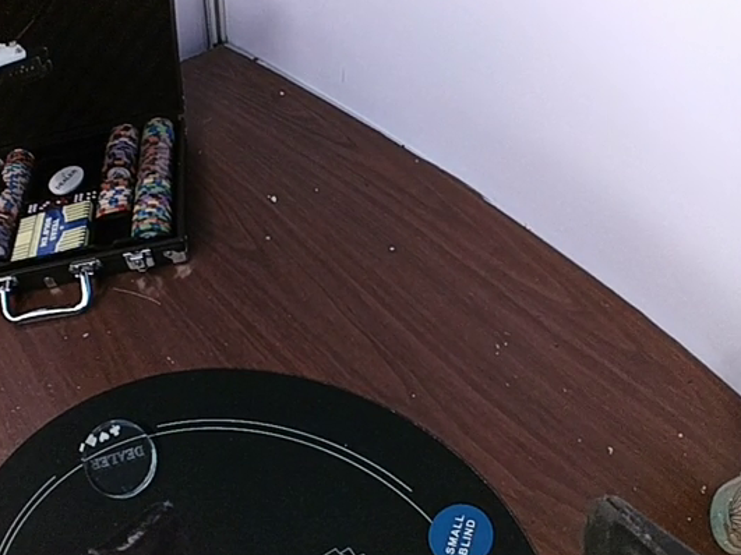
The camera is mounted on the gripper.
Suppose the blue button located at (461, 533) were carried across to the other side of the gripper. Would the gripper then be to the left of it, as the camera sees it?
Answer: No
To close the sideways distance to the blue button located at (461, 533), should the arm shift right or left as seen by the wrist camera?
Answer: Right
